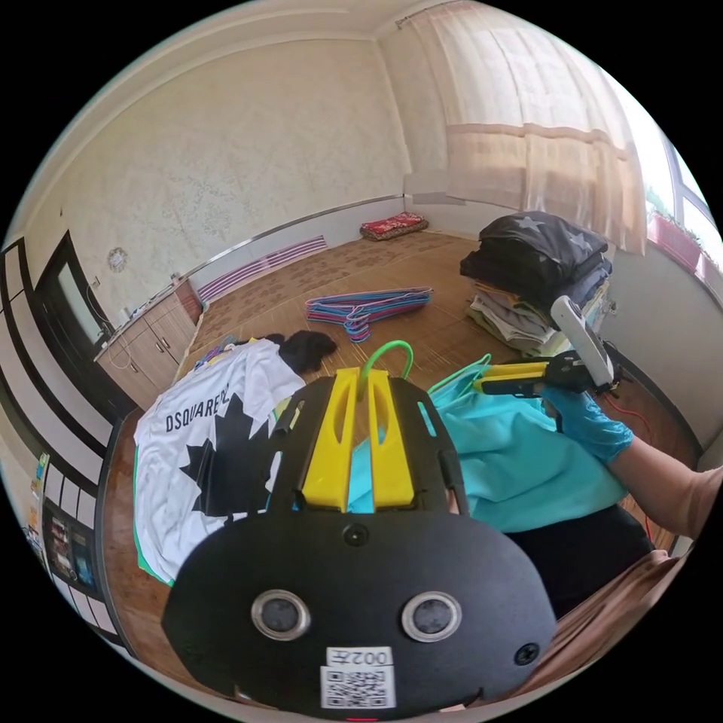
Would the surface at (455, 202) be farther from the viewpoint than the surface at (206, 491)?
Yes.
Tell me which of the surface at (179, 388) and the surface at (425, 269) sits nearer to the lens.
The surface at (179, 388).
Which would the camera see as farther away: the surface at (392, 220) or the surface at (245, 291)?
The surface at (392, 220).
